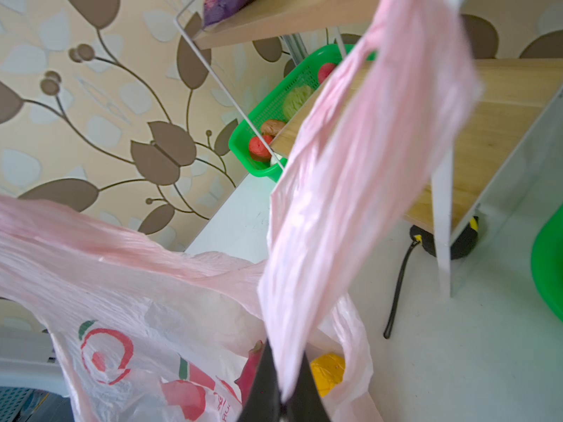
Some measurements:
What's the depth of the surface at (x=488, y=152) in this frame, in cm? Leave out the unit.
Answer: 20.7
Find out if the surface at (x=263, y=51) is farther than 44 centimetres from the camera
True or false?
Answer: true
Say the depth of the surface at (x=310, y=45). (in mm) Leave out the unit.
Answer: 679
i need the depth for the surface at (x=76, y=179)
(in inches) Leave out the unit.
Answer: 20.6
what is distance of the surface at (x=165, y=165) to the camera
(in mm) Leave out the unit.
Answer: 619
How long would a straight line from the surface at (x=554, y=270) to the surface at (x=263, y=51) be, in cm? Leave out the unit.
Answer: 72.2
